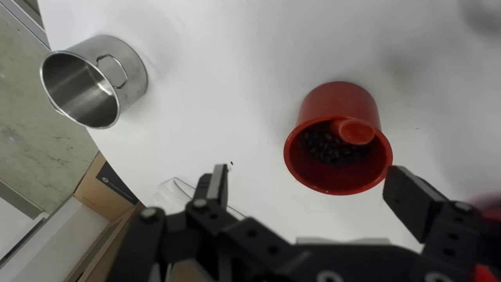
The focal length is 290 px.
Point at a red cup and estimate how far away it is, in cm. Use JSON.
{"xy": [338, 98], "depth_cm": 26.3}
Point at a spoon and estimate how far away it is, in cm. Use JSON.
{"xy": [355, 132], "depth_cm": 25.3}
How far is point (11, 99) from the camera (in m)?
1.800
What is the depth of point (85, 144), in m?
1.888
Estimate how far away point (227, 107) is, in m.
0.360
